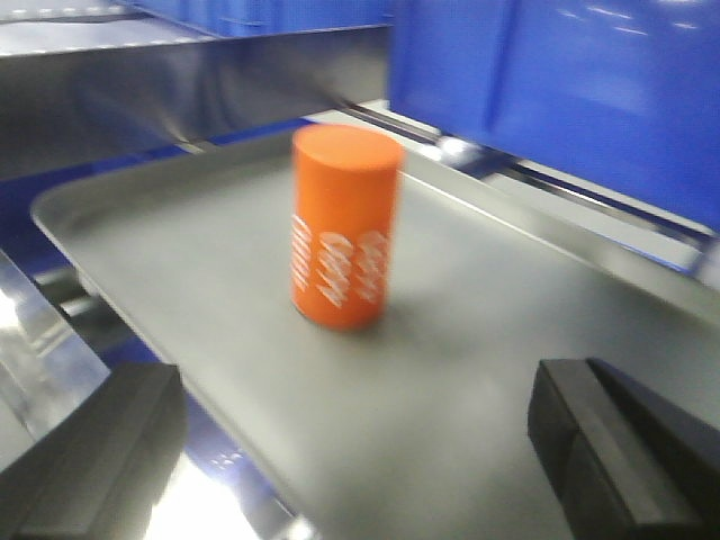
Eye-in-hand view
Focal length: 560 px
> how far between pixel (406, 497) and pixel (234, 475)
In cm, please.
About 6.3 centimetres.
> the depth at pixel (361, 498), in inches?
About 7.5 inches.
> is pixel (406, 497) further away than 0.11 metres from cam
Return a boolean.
True
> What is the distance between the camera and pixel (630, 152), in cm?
About 44.4 centimetres.
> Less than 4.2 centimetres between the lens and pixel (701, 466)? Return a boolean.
False
